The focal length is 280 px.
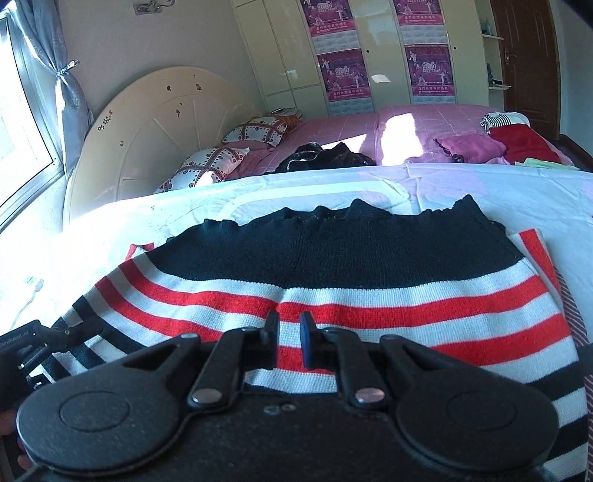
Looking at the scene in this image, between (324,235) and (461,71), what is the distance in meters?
2.46

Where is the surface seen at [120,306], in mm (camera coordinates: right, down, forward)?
(-184, 57, 253)

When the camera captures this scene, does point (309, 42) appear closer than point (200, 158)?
No

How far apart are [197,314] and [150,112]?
1377mm

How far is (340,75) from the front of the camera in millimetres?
1989

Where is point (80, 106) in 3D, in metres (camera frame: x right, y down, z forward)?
(-0.848, -0.587, 0.748)

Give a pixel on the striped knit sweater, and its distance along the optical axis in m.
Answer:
(334,297), 0.190 m

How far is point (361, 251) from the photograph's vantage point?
0.755 ft

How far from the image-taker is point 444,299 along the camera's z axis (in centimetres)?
16.1

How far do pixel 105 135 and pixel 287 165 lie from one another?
835 mm

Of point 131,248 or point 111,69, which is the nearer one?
point 131,248

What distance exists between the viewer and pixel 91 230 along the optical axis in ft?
1.72

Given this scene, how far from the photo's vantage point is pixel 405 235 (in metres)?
0.23

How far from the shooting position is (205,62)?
1.56 meters

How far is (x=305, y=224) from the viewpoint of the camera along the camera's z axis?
11.38 inches

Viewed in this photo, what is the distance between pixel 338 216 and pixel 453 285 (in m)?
0.15

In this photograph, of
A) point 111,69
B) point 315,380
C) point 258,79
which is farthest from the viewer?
point 258,79

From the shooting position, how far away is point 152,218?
0.45 metres
